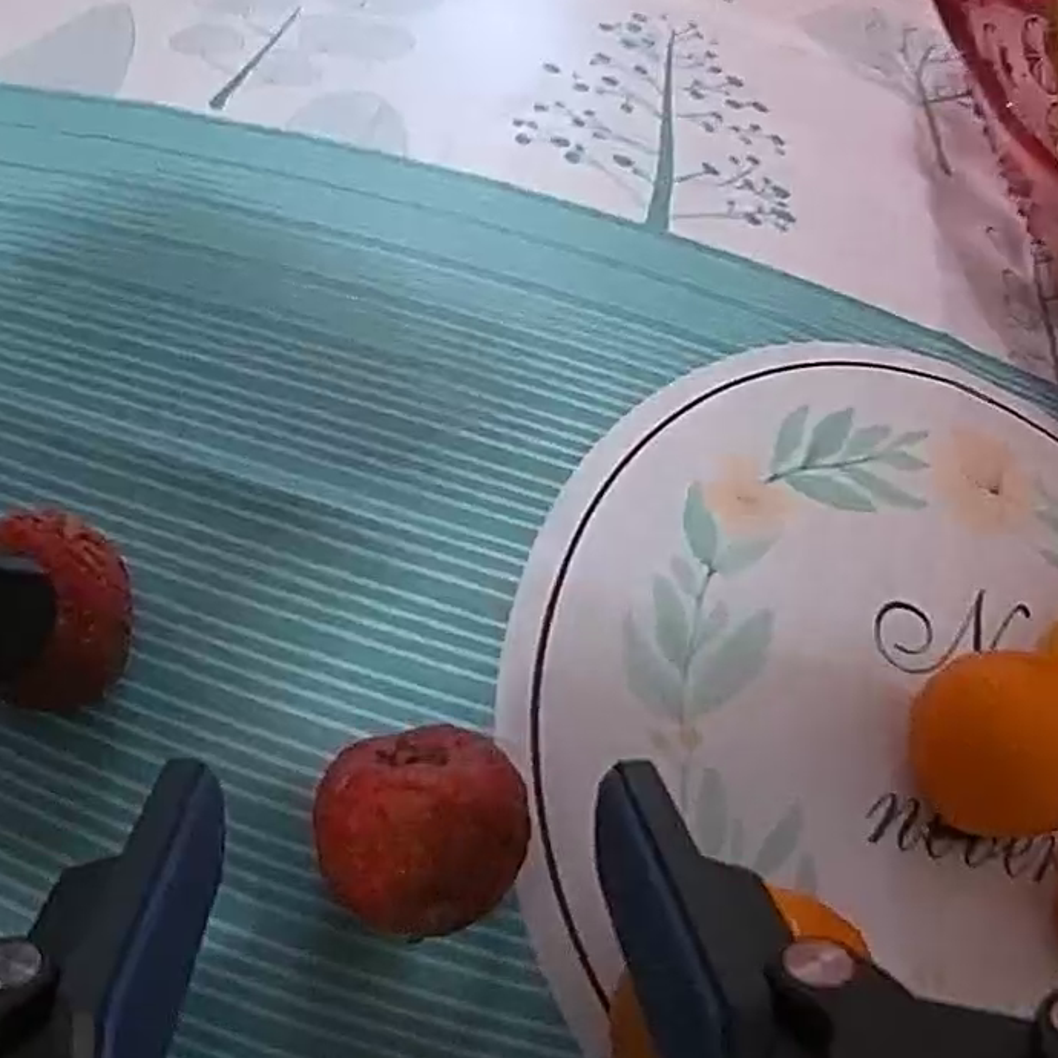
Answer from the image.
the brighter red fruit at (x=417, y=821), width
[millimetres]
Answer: 30
